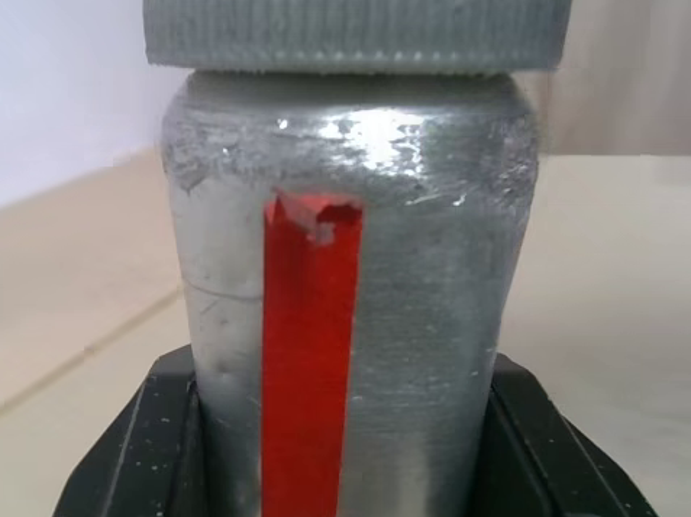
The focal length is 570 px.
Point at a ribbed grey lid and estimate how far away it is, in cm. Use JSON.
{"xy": [355, 18], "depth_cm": 5.3}
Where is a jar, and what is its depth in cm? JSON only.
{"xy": [386, 265], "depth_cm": 5.9}
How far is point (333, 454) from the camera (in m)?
0.06
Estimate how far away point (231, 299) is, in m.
0.06
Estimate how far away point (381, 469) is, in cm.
6.8
